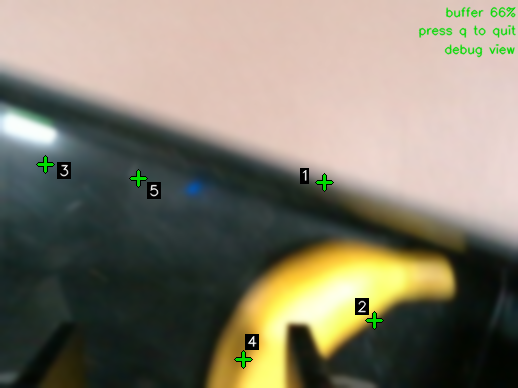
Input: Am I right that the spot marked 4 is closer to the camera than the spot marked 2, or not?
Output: yes
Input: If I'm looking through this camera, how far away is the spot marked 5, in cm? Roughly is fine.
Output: 24 centimetres
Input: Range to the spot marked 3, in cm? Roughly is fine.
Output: 24 centimetres
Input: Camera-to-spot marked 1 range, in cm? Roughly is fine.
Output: 25 centimetres
